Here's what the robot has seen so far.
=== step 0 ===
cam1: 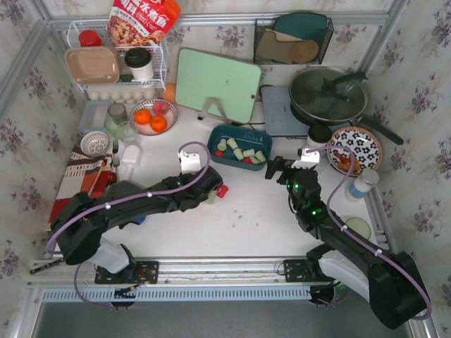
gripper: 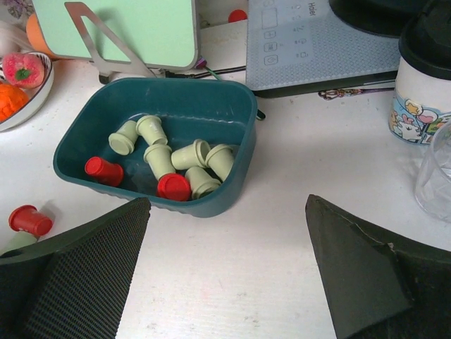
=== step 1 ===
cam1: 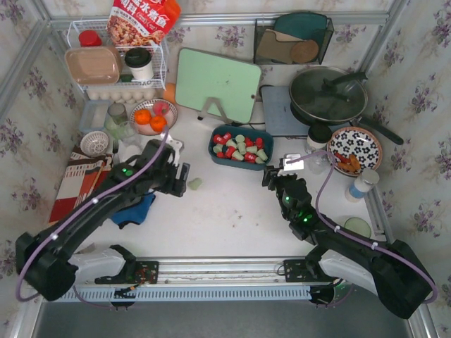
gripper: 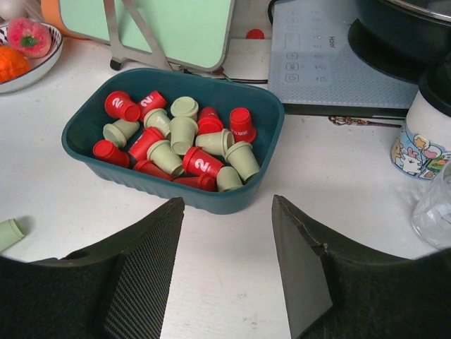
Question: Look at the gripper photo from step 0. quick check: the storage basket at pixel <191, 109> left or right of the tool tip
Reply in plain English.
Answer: Left for the storage basket at pixel <191, 109>.

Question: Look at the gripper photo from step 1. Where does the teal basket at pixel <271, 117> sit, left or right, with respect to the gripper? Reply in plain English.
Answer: Right, I think.

